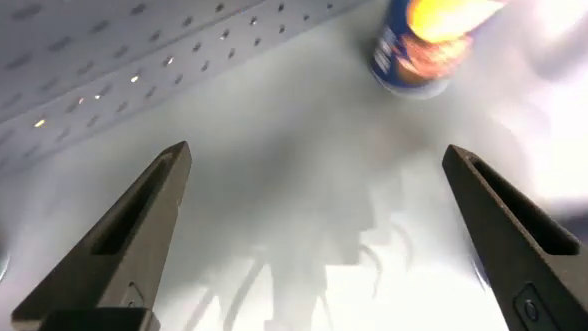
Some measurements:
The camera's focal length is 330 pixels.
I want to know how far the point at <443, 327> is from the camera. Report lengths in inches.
8.6
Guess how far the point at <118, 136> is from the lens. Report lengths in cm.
28.5
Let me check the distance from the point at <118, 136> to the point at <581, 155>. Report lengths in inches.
15.1
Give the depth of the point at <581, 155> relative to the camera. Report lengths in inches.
10.1
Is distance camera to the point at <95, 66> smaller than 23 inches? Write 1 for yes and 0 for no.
1
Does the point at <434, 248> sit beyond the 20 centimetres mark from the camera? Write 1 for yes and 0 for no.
1
